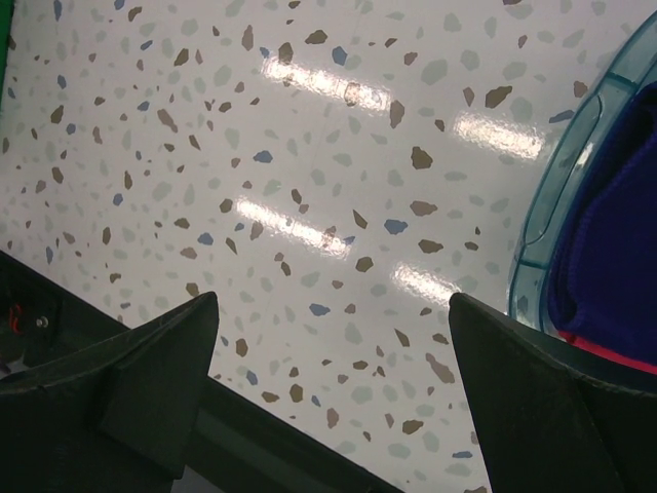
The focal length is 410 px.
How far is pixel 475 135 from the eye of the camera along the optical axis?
0.299 meters

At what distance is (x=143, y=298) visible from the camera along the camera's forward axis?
441mm

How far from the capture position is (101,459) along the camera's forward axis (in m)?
0.076

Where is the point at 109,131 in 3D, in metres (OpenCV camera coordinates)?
(-0.242, -0.128, 0.426)

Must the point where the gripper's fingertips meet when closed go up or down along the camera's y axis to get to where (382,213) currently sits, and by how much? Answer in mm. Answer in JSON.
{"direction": "up", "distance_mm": 50}

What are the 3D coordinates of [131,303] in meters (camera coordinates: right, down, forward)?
(-0.229, 0.057, 0.449)

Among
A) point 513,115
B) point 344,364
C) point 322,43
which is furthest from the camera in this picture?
point 344,364

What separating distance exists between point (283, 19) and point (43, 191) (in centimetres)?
35.6

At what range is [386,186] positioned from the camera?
12.93 inches

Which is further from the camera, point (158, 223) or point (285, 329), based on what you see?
point (158, 223)

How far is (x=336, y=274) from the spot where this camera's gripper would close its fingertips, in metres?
0.206

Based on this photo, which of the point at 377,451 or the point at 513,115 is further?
the point at 377,451

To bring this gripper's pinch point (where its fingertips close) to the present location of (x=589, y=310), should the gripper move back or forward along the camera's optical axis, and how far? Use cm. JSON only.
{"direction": "forward", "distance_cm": 9.4}

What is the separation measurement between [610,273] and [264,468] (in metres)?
0.357

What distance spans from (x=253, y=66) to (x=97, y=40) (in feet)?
0.633

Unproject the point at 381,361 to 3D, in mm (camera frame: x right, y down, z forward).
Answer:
(39, 94, 351)

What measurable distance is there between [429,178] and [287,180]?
12.4 centimetres

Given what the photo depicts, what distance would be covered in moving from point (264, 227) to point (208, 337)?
9.66 inches

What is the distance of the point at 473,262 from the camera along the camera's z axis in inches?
12.29

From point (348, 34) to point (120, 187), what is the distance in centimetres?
28.5

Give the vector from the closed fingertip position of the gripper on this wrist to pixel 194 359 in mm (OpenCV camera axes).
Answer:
(-42, 15, -27)

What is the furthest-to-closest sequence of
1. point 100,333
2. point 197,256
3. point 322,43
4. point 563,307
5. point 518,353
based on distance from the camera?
point 100,333 > point 197,256 > point 322,43 > point 563,307 > point 518,353

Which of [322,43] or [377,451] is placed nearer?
[322,43]

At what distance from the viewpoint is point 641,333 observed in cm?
25.0

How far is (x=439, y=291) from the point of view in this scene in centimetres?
32.5

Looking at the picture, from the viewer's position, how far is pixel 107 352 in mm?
88

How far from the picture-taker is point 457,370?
32.8 centimetres
